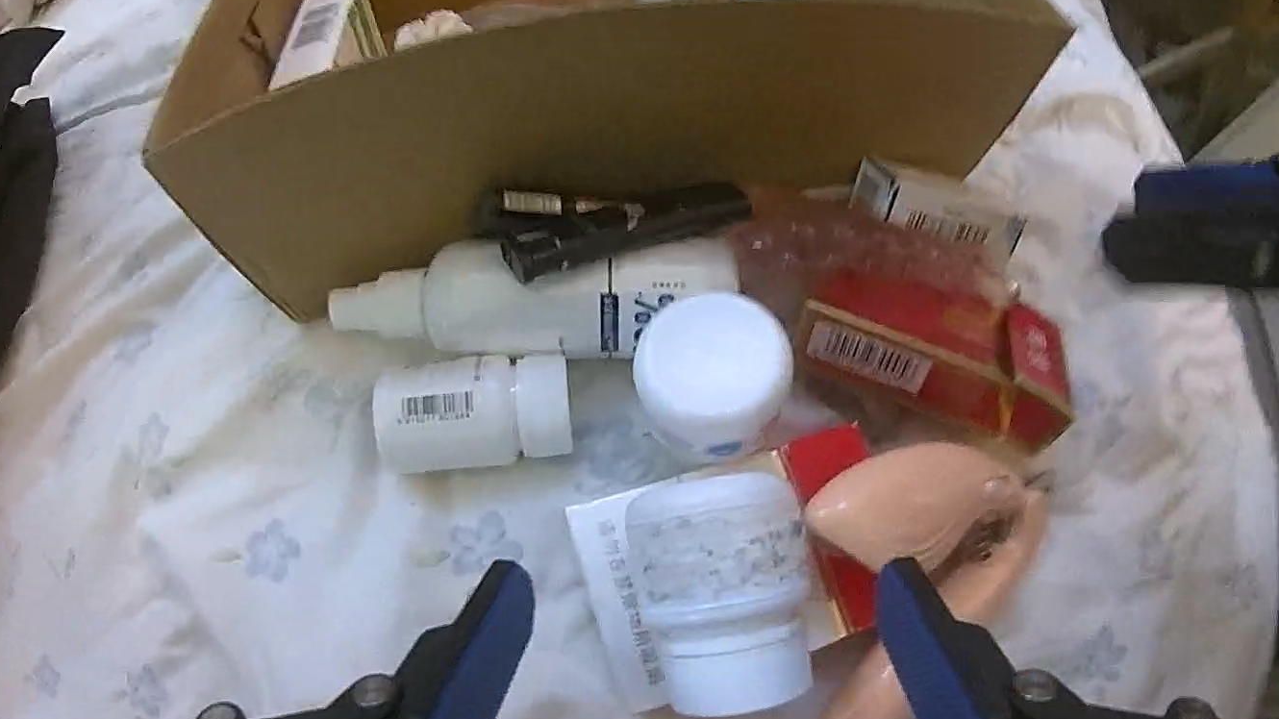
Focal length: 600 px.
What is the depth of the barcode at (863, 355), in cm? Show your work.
Actual size ≈ 3.6 cm
Edges: (810, 336), (925, 378)
Size in the image = √((925 - 810)² + (378 - 336)²) = 122 px
Distance from the camera = focal length × actual size / size in the image = 600 × 3.6 / 122 = 17.7 cm
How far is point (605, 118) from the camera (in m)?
0.147
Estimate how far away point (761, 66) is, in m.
0.142
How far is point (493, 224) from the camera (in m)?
0.155
